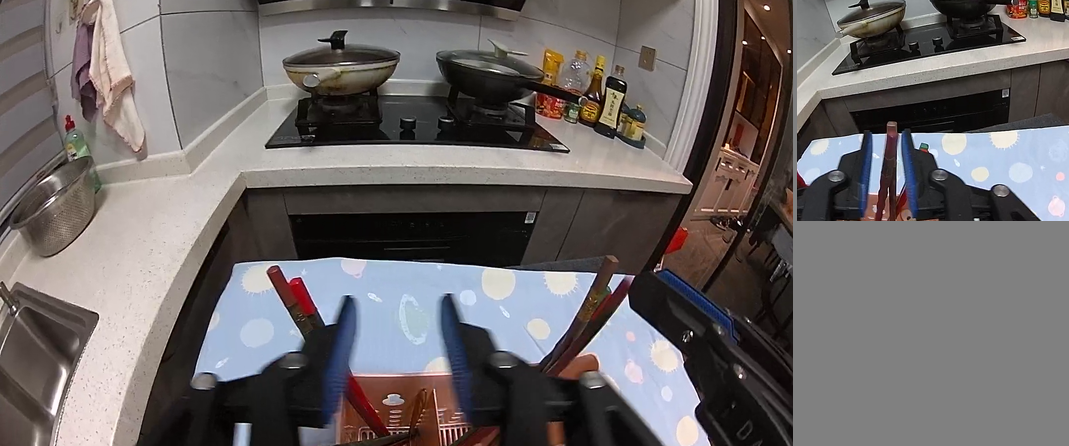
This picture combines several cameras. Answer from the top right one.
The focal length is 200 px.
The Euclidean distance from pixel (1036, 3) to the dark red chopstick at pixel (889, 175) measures 109.2 centimetres.
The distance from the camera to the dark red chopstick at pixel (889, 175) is 15.7 centimetres.
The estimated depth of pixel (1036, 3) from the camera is 85.7 centimetres.
